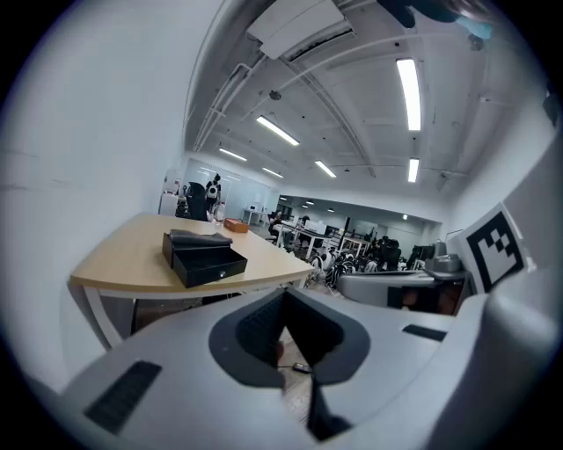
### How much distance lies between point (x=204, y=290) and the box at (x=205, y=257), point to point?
Best guess: 0.16 m.

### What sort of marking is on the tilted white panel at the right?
A black-and-white blocky square marker.

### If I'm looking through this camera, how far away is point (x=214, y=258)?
Roughly 0.52 m.

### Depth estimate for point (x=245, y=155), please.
I'd estimate 4.87 m.

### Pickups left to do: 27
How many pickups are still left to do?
There are 27 pickups left to do.

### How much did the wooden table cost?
Can't tell from a photo.

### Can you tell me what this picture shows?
It's a wide-angle view past a grey gripper into a large, bright workspace, with an open black box on a wooden table and desks and equipment further back.

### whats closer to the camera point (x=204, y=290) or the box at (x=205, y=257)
It looks like point (x=204, y=290) is nearer.

